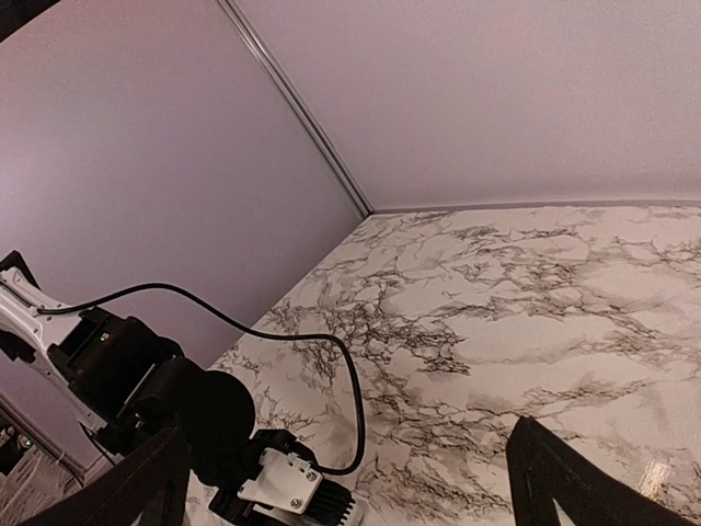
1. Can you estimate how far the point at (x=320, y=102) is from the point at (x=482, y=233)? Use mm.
Somewhere around 518 millimeters.
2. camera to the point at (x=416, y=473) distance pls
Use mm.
It's roughly 320 millimeters from the lens.
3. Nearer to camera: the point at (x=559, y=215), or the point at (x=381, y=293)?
The point at (x=559, y=215), I think.
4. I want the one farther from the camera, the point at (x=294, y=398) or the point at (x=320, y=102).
The point at (x=320, y=102) is farther.
